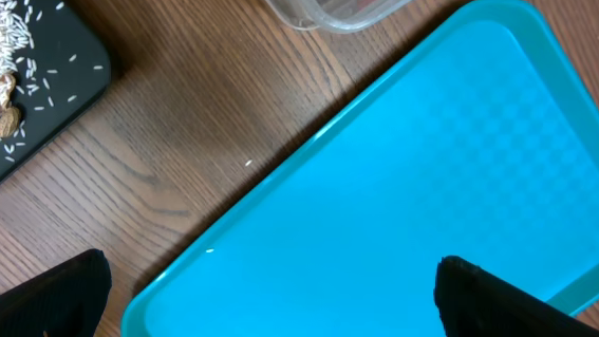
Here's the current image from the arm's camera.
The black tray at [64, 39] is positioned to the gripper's left.
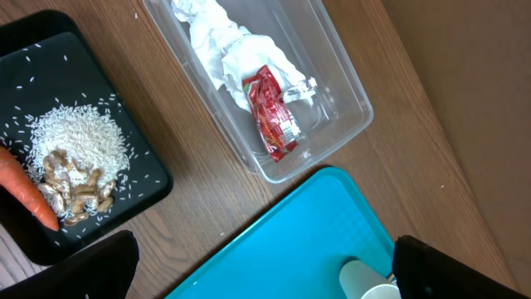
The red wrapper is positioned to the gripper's right.
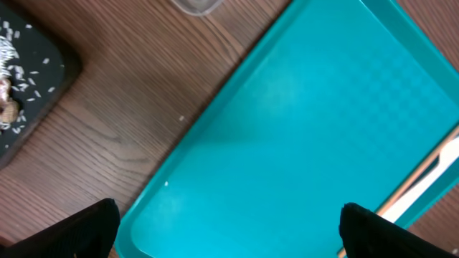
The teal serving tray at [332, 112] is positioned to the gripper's right.
